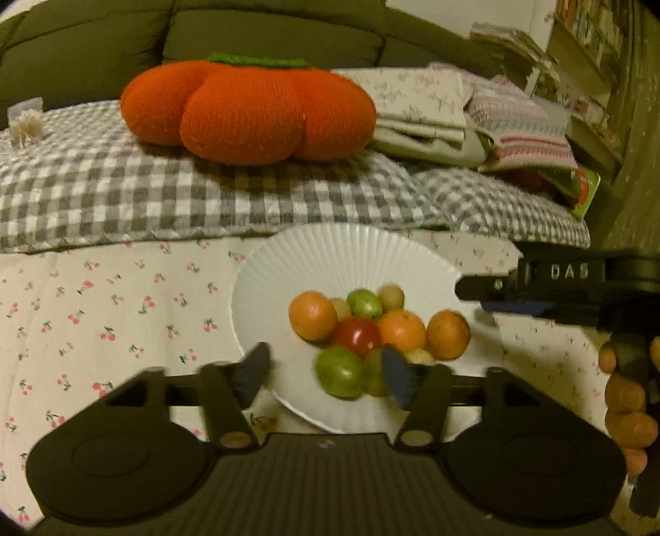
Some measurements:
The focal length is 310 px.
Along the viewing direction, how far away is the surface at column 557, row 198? about 62.5 cm
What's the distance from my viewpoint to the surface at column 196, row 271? about 25.3 cm
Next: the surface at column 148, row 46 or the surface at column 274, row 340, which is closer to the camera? the surface at column 274, row 340
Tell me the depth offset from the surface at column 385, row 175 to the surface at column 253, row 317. about -20.8 cm
